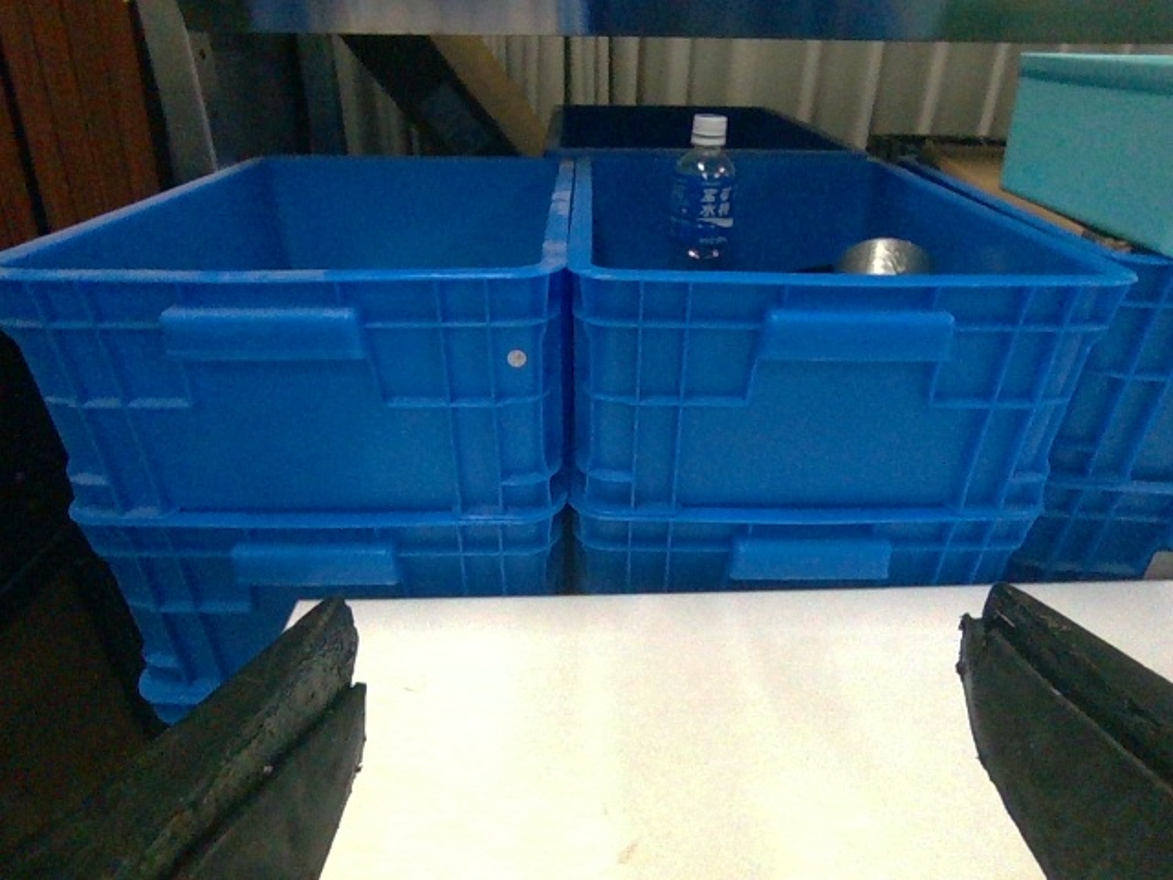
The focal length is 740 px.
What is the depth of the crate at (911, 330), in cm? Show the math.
Physical size ≈ 30.1 cm
Edges: (577, 335), (1105, 328)
Apparent size = sqrt((1105 - 577)^2 + (335 - 328)^2) = 528 px
Distance from the camera = focal length * physical size / apparent size = 740 * 30.1 / 528 = 42.2 cm
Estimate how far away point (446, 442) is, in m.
0.439
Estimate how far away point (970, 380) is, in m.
0.433
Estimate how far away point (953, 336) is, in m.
0.417
